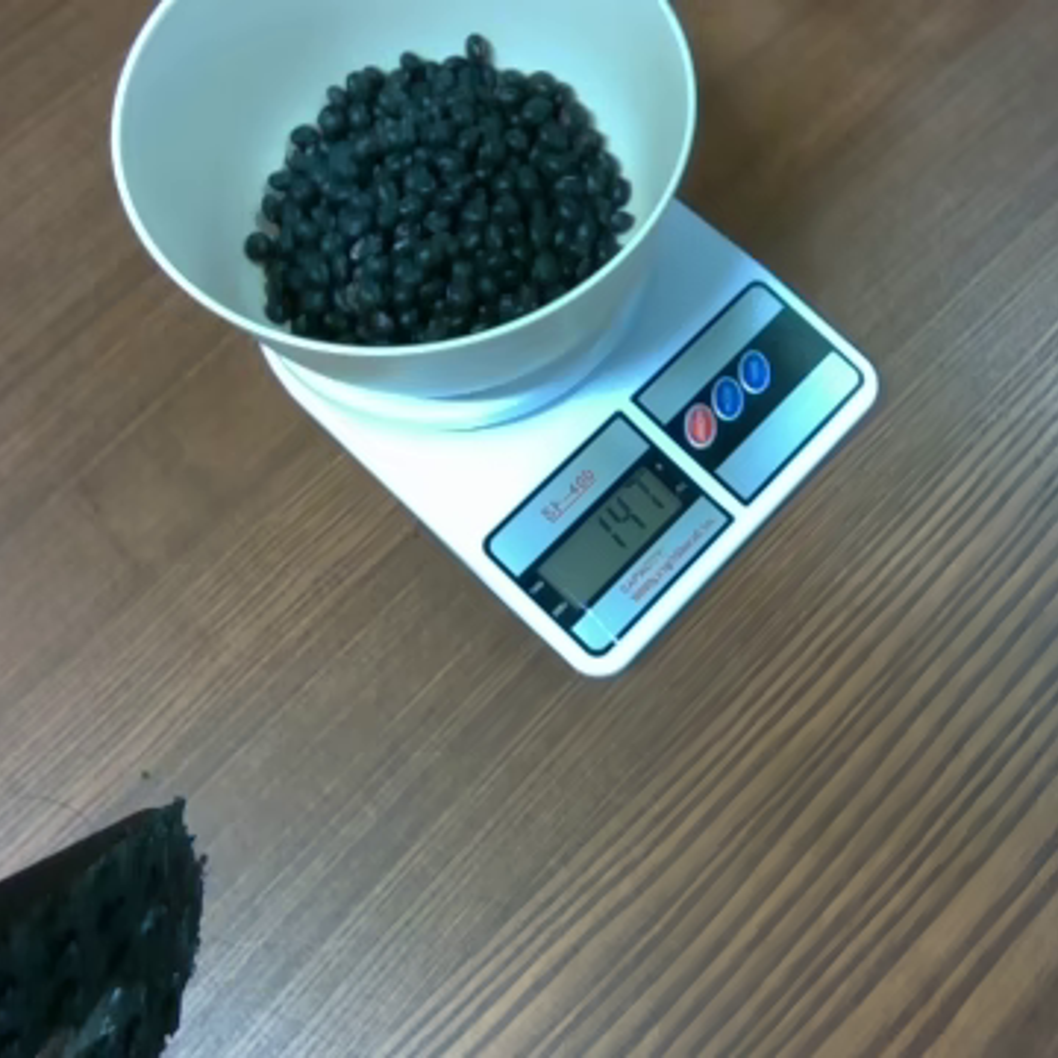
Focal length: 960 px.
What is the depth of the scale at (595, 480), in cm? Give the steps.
Physical size ≈ 14.9 cm
Edges: (430, 527), (715, 233)
Apparent size = √((715 − 430)² + (527 − 233)²) = 409 px
Distance from the camera = focal length × physical size ÷ apparent size = 960 × 14.9 ÷ 409 = 35.0 cm
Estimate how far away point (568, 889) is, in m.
0.31
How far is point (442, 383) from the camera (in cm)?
27.8
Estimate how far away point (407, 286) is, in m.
0.30
